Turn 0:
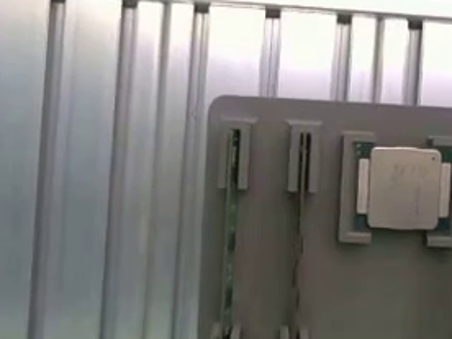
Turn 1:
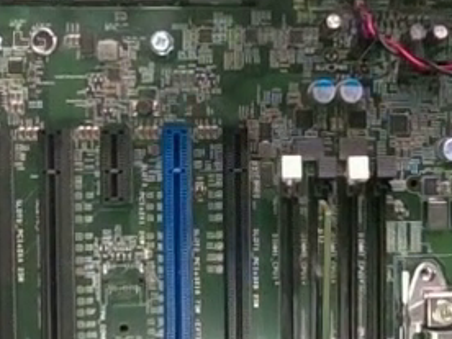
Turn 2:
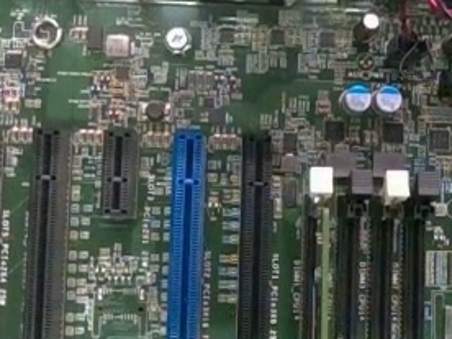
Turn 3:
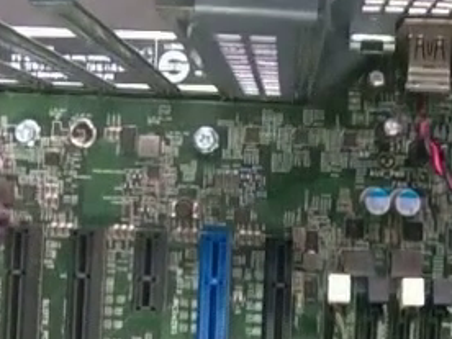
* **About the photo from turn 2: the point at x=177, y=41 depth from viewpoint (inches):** 7.9
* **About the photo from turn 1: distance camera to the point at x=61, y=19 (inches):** 8.9
